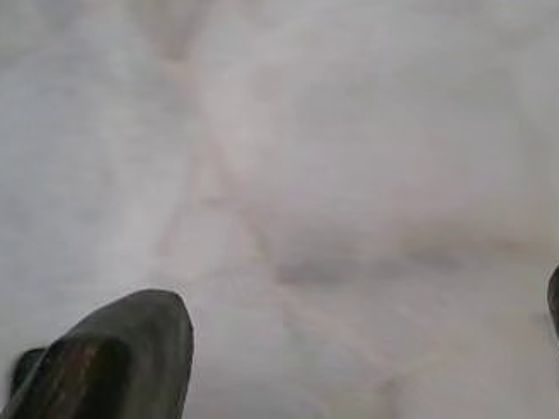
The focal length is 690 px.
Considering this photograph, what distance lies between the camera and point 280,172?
652 mm

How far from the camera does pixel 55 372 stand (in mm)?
67

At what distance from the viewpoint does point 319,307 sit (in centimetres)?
63.6

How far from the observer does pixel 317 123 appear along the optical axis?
2.143 ft

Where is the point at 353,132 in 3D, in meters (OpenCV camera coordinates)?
(0.068, -0.071, 0.648)

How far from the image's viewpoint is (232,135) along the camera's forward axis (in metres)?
0.661

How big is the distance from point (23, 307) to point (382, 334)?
353 mm

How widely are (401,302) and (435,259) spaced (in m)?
0.049

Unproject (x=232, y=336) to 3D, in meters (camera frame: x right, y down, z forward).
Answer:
(-0.045, 0.120, 0.645)

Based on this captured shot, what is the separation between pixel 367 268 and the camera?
634mm

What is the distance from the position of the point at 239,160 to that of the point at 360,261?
148 mm

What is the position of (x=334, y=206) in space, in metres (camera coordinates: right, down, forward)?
(0.051, -0.002, 0.643)

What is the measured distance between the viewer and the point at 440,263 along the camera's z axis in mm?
626

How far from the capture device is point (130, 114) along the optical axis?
2.239 ft

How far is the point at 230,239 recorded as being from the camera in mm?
653

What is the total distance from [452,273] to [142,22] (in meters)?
0.384

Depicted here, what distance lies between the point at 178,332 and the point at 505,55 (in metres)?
0.622

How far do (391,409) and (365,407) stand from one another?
23 millimetres
